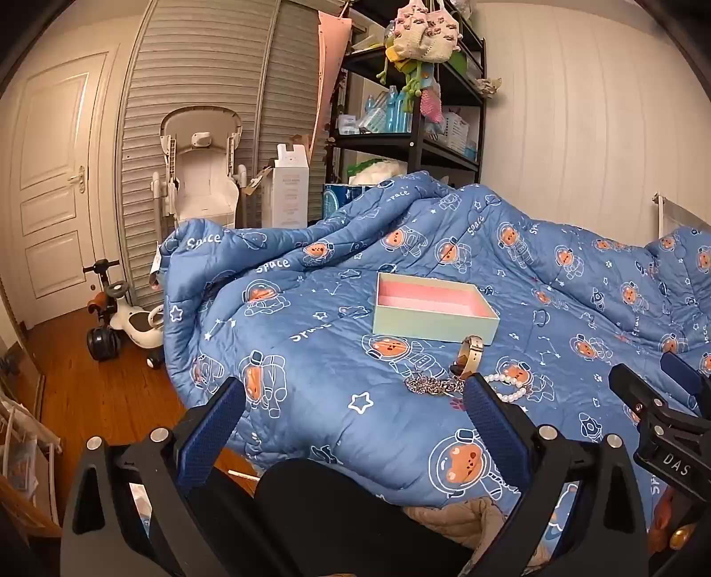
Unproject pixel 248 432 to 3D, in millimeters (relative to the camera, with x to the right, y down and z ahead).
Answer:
(-157, 197, 346)

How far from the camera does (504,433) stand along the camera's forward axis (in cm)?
7.0

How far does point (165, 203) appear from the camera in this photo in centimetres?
108.0

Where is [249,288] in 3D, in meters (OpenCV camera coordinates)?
(-0.186, -0.019, 0.457)

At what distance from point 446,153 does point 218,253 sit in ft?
3.539

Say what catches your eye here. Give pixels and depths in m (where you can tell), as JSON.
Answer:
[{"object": "open box", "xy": [433, 313], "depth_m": 0.390}, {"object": "wood floor", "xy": [89, 391]}]

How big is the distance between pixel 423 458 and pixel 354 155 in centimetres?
230.9

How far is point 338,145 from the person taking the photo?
1142mm

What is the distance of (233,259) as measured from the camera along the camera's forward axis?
1.546ft

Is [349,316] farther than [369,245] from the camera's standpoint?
No

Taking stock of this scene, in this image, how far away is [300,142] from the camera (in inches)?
30.92

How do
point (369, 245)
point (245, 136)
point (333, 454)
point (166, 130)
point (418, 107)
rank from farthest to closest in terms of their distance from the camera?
point (245, 136)
point (166, 130)
point (418, 107)
point (369, 245)
point (333, 454)

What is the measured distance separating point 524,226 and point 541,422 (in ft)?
2.070

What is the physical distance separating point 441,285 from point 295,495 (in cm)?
44.5

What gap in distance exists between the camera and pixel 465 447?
0.223m

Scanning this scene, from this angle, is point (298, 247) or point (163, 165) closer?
point (298, 247)

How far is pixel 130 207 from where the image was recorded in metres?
1.023

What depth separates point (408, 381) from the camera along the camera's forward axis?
0.312m
